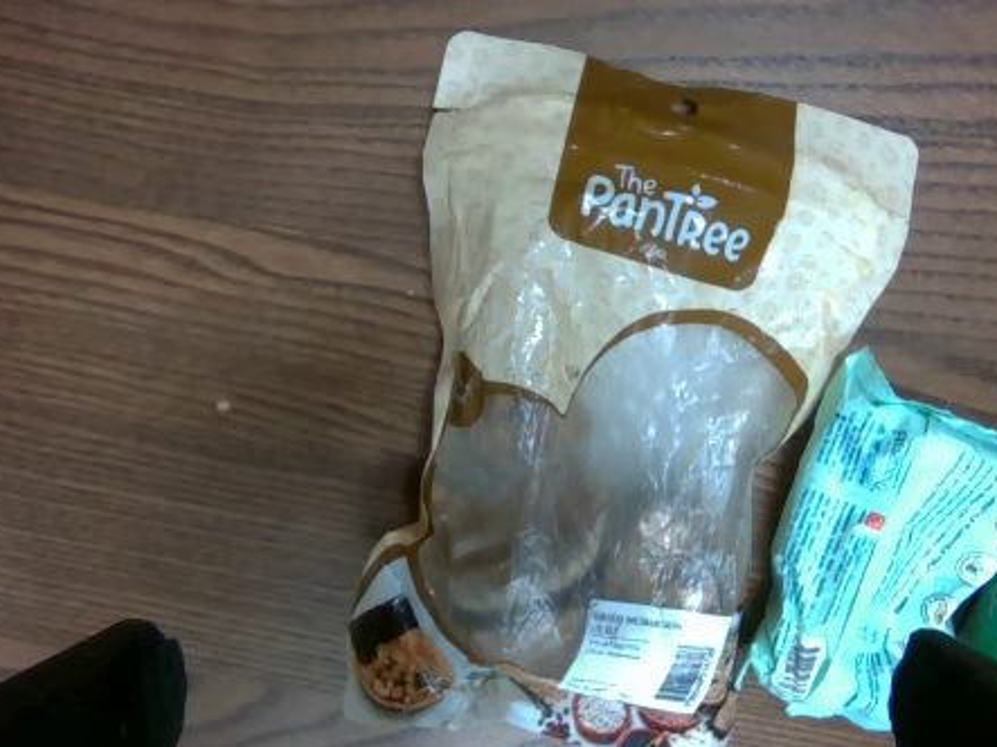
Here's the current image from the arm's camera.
which way sideways does the white printed label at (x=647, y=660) need to go in the picture to line up with the gripper?
Left.
Which side of the white printed label is the teal packet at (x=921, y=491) on in the image, left or right?
Right.
Would the fingertips move past the teal packet with the gripper advancing 0.07 m?
No.
